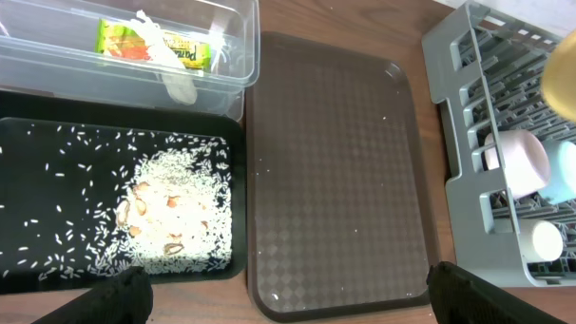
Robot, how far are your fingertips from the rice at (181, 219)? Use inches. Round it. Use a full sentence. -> The Euclidean distance from the gripper fingertips to the rice at (181, 219) is 11 inches.
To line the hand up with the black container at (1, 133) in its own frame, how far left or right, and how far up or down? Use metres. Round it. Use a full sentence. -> In the gripper's frame, pointing the fingers straight at the black container at (1, 133) calls for a shift of 0.29 metres left and 0.03 metres down.
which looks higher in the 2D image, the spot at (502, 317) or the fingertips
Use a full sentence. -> In the 2D image, the fingertips appear higher than the spot at (502, 317).
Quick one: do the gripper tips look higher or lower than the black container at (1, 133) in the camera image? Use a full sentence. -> In the camera image, the gripper tips appear lower than the black container at (1, 133).
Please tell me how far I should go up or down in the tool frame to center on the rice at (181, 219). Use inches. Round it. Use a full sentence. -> The TCP, moving up or down in the gripper's own frame to center on the rice at (181, 219), needs to go 5 inches down.
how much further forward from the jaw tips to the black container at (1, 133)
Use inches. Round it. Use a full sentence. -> Along where the gripper points, the separation between its tips and the black container at (1, 133) is 9 inches.
